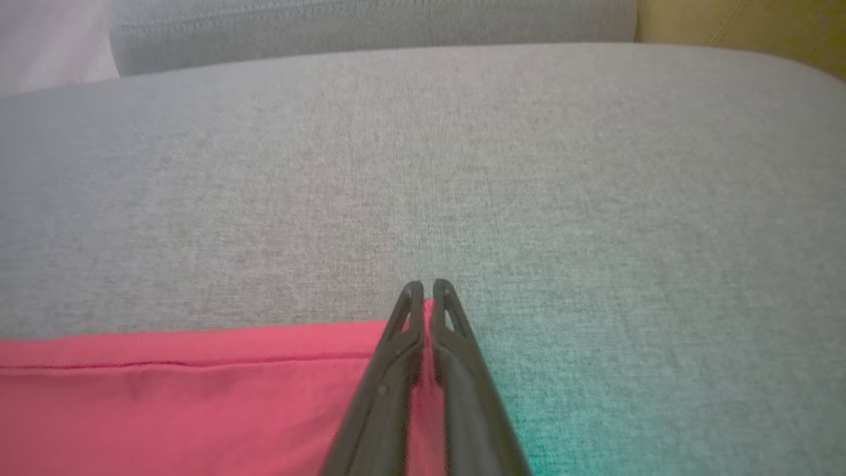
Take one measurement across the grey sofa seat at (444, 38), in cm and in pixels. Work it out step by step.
True size ≈ 51.4 cm
Edges: (110, 38), (632, 38)
Size in the image = 632 - 110 = 522 px
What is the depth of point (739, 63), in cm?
19.4
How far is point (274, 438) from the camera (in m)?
0.095
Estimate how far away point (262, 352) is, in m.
0.108
